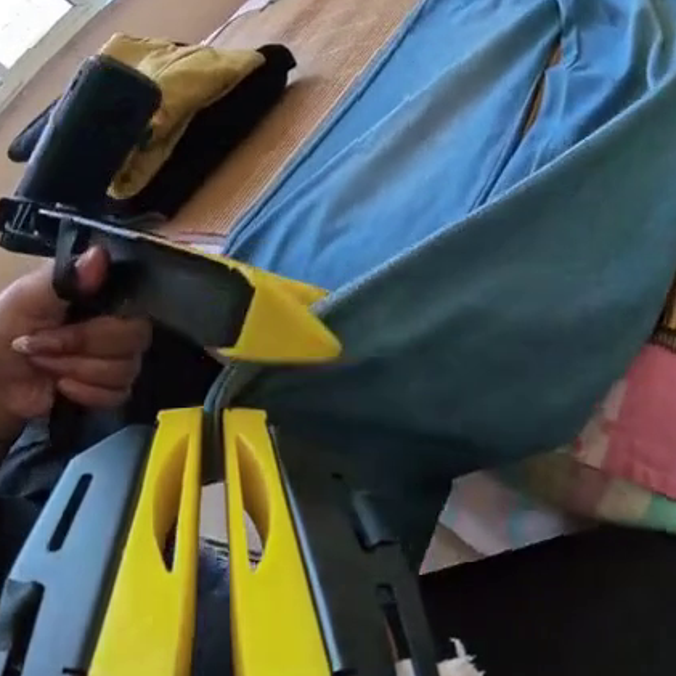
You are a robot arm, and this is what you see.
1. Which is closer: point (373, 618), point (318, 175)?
Between point (318, 175) and point (373, 618), the nearer to the camera turns out to be point (373, 618).
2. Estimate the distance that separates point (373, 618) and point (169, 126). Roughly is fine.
The vector from point (373, 618) to point (169, 126) has a length of 61 centimetres.
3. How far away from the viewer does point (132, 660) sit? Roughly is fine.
In this image, the depth of point (132, 660) is roughly 5 centimetres.
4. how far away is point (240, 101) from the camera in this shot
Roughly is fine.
The camera's distance to point (240, 101) comes out to 61 centimetres.
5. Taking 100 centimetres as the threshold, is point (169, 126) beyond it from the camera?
No
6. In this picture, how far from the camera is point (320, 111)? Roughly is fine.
Point (320, 111) has a depth from the camera of 57 centimetres.
